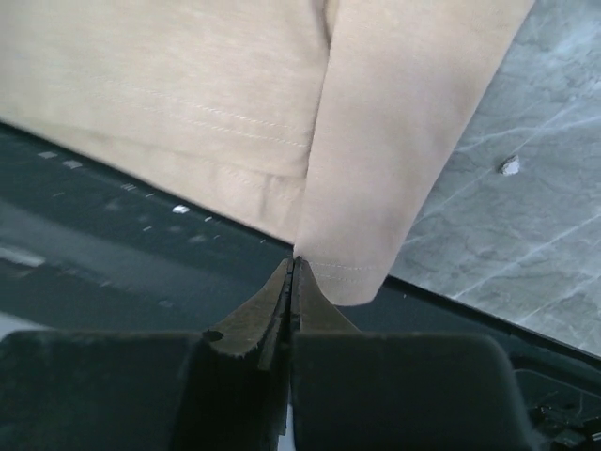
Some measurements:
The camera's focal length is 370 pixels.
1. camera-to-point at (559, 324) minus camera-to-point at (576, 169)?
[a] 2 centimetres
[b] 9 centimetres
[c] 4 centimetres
[c]
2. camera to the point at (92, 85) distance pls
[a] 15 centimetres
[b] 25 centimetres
[a]
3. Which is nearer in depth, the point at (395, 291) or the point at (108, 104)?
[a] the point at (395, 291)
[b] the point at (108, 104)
[b]
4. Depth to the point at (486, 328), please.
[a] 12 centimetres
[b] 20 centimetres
[b]
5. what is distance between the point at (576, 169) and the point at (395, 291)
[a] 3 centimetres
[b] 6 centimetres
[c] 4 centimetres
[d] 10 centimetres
[d]
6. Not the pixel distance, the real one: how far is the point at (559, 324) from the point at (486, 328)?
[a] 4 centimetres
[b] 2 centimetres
[a]
